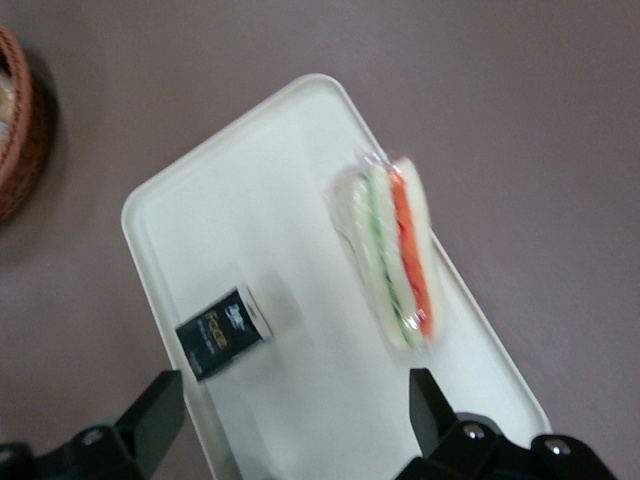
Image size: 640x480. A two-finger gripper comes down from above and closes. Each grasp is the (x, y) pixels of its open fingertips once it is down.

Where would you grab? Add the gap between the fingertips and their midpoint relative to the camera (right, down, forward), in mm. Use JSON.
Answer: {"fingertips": [[347, 272], [447, 250]], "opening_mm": 81, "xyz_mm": [57, 17, 308]}

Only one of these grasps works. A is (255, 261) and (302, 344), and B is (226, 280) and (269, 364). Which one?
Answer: B

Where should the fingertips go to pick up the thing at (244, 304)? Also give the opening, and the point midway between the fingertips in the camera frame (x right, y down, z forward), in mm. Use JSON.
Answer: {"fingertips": [[210, 299], [247, 370]], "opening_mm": 75, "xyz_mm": [-88, 86, 354]}

